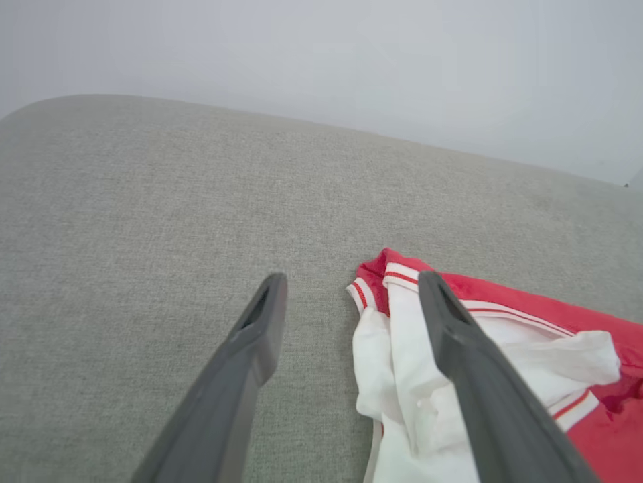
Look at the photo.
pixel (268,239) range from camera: 25 cm.
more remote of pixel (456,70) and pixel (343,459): Pixel (456,70).
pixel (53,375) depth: 18 cm.
